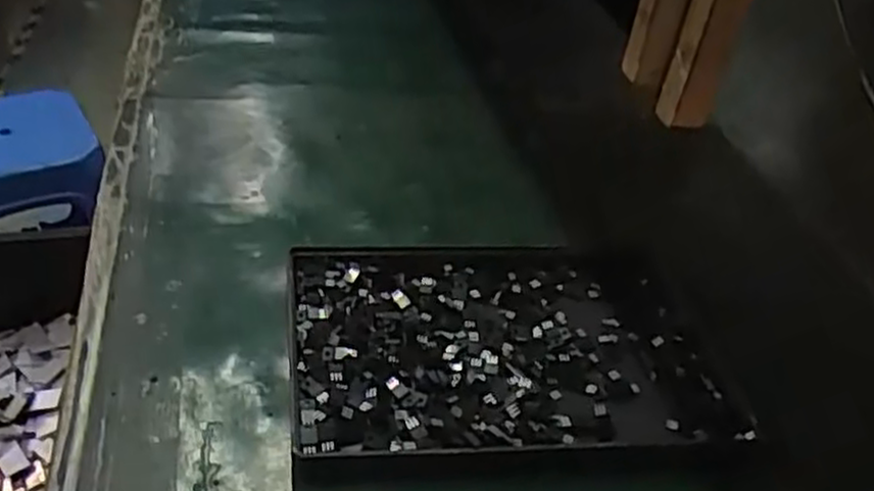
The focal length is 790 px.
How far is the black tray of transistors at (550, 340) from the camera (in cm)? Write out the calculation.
Edge pixels: (290, 434), (756, 422)
Physical span ≈ 31.6 cm
Span in pixels = √((756 - 290)² + (434 - 422)²) = 466 px
Depth = focal length · physical span / span in pixels = 790 · 31.6 / 466 = 53.6 cm
